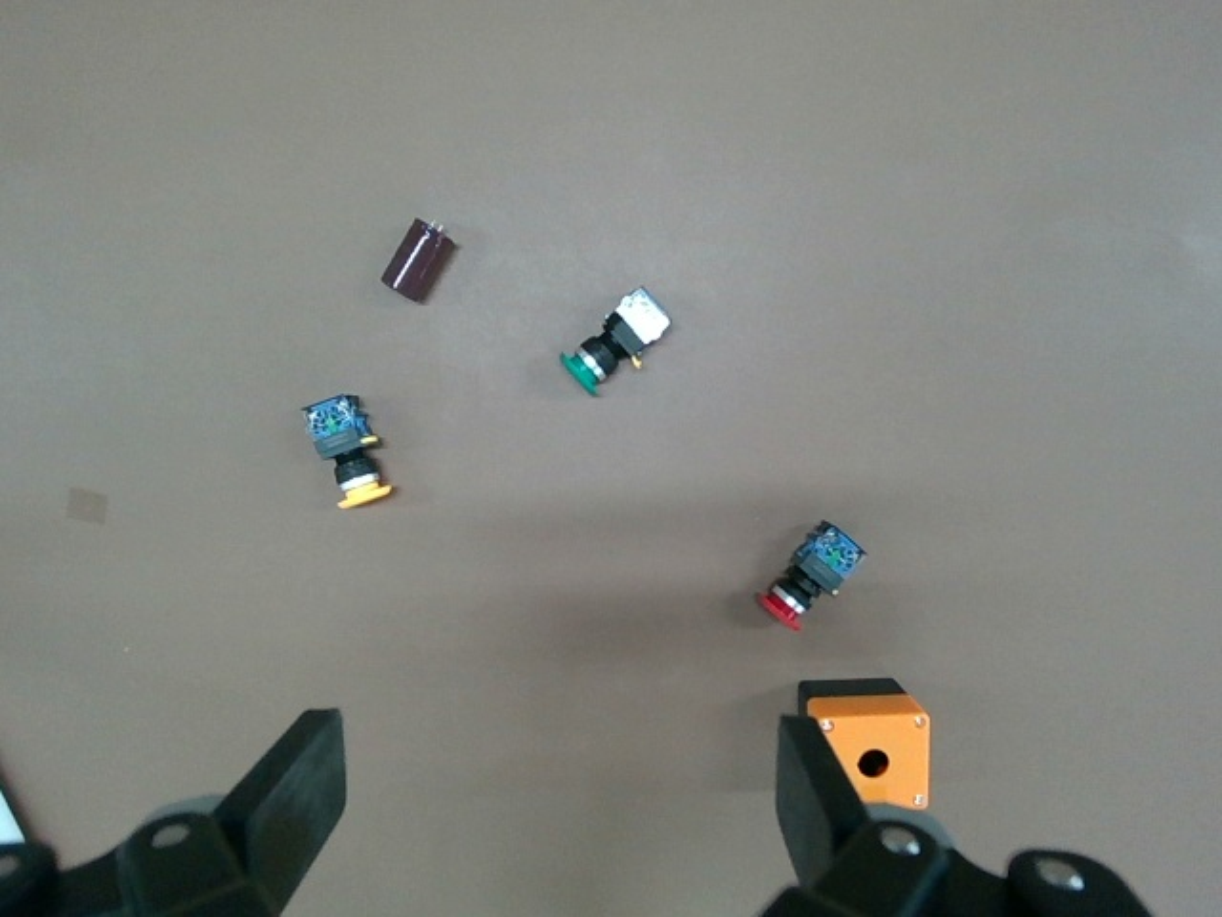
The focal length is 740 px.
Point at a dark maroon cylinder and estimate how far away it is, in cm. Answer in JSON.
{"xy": [426, 249], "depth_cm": 51.4}
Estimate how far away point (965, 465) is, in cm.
55.0
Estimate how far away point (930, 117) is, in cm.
52.1
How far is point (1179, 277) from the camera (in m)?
0.531
